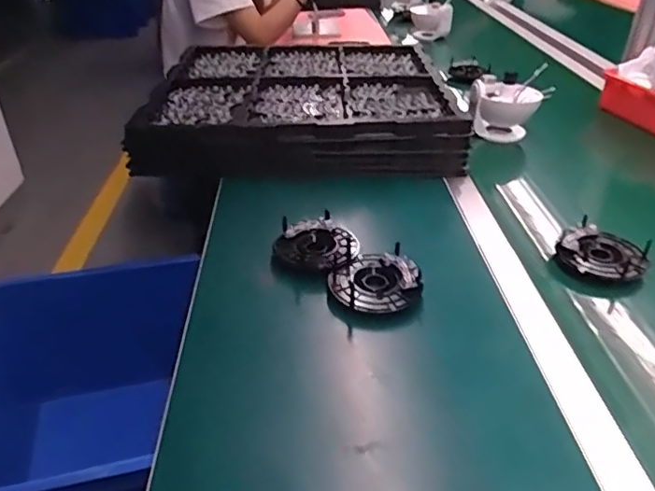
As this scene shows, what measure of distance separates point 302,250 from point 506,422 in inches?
11.47

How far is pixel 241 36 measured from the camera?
137.5cm

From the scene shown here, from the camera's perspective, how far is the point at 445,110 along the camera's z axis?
0.85 meters

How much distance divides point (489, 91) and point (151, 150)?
0.59 m

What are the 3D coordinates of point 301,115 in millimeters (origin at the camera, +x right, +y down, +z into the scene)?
(-44, -216, 888)

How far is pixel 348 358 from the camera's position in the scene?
1.920 ft

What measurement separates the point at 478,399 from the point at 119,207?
1.83 metres

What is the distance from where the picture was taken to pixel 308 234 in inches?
26.56

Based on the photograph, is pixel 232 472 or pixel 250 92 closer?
pixel 232 472

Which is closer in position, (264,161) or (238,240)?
(238,240)

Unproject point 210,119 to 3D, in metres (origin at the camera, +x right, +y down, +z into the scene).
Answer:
(-0.192, -0.208, 0.876)

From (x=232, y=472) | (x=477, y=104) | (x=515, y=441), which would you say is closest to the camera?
(x=515, y=441)

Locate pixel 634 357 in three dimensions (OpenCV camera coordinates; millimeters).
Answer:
(295, 107, 525)

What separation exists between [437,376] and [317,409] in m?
0.13

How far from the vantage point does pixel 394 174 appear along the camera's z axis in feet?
2.81

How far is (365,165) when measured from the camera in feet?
2.77

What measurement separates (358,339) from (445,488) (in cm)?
16.6

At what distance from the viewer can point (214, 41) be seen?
4.505 ft

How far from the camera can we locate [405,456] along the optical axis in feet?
1.80

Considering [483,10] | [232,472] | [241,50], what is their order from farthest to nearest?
[483,10]
[241,50]
[232,472]

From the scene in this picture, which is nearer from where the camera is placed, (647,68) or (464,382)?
(464,382)

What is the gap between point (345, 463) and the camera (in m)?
0.56

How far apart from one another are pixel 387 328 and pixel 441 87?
0.53 m
